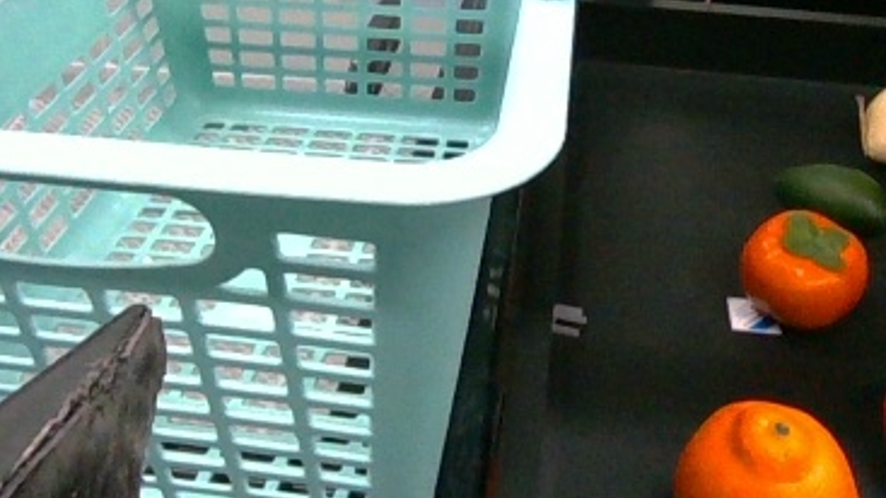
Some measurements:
[request] what correction lines the end effector up with the orange at (766, 489)? horizontal and vertical
Answer in cm. No need to be exact. Use a full sentence.
[reply] In the wrist camera view, aligning the jaws with the orange at (766, 489) takes a move of 14 centimetres right and 31 centimetres down.
[request] Given the gripper's current pointing direction, how far ahead of the fingertips is the orange at (766, 489)? Answer in cm. No need to be exact. Use a full sentence.
[reply] The fingertips would draw even with the orange at (766, 489) after a forward move of 24 centimetres.
